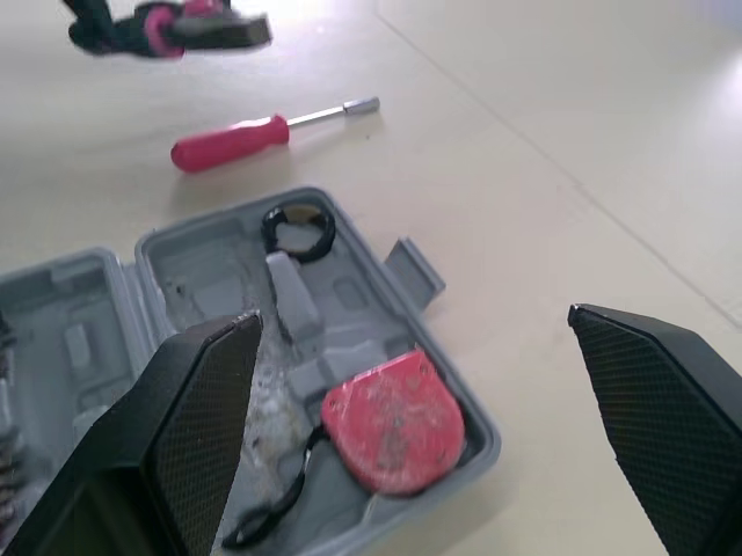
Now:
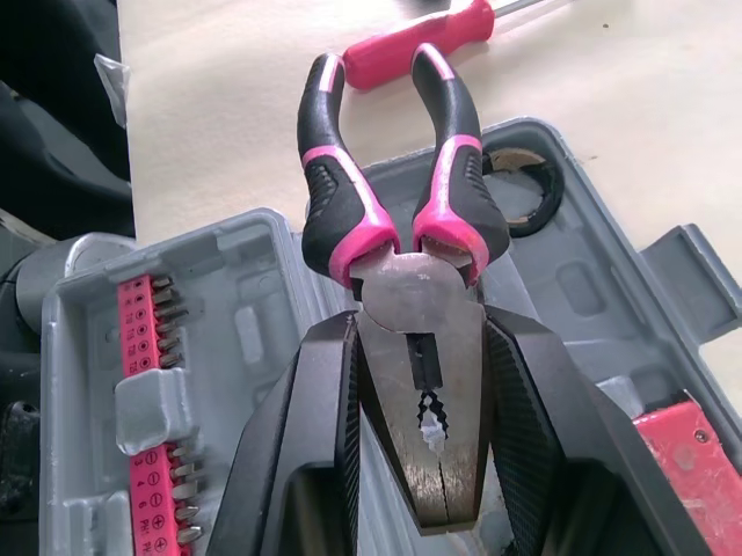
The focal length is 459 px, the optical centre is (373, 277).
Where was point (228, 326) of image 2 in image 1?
[58, 345]
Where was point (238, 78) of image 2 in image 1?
[80, 165]
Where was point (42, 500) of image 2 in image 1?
out of view
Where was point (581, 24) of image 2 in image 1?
[352, 136]
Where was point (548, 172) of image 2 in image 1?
[324, 218]
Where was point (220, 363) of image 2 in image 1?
[47, 374]
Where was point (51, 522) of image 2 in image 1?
out of view
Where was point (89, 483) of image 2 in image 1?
out of view
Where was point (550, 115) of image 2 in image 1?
[331, 190]
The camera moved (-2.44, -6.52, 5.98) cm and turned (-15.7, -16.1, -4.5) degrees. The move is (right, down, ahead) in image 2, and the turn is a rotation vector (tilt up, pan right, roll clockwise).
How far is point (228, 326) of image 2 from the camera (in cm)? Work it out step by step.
In image 1: (58, 345)
Lens distortion: small
With the camera's turn undone = (58, 345) rotated by (15.7, 16.1, 4.5) degrees = (221, 200)
Disparity in y = 200 - 326 = -126 px
Pixels from centre = 200 - 277 = -77 px
Depth = (focal length * move down - pixels from centre * move ahead) / disparity = (459 * (-6.52) - (-77) * 5.98) / (-126) = (-2992.68 - (-460.46)) / (-126) = -2532.22 / (-126) = 20.1 cm
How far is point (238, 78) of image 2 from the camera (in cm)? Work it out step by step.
In image 1: (80, 165)
Lens distortion: small
With the camera's turn undone = (80, 165) rotated by (15.7, 16.1, 4.5) degrees = (230, 25)
Disparity in y = 25 - 78 = -53 px
Pixels from centre = 25 - 277 = -252 px
Depth = (focal length * move down - pixels from centre * move ahead) / disparity = (459 * (-6.52) - (-252) * 5.98) / (-53) = (-2992.68 - (-1506.96)) / (-53) = -1485.72 / (-53) = 28.0 cm
